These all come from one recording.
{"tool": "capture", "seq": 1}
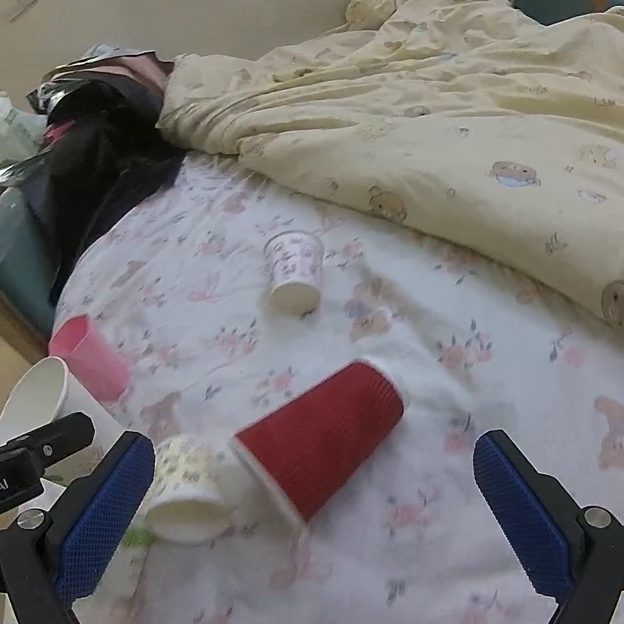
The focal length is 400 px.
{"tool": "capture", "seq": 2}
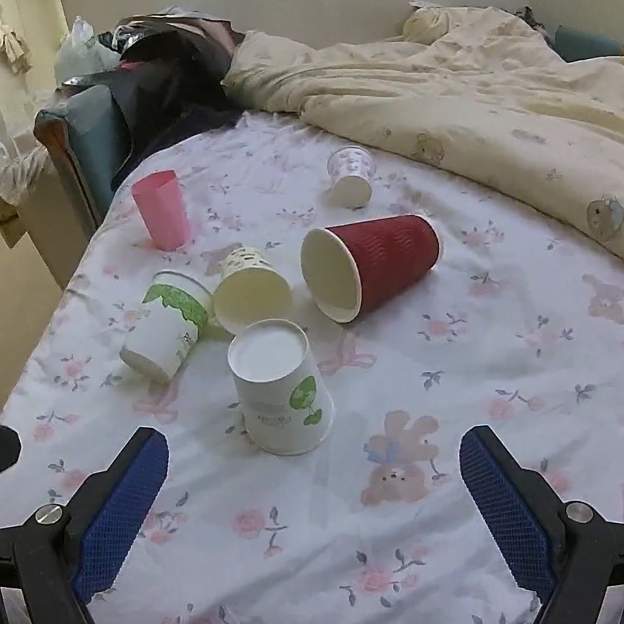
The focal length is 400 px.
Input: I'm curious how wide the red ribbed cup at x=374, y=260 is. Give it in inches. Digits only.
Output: 3
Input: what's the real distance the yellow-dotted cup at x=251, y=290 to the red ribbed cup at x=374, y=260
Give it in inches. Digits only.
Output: 4
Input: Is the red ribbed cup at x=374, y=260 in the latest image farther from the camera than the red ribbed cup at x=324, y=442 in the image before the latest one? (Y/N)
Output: Y
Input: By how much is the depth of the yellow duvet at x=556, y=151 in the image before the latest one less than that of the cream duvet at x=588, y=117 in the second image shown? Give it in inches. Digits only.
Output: 5
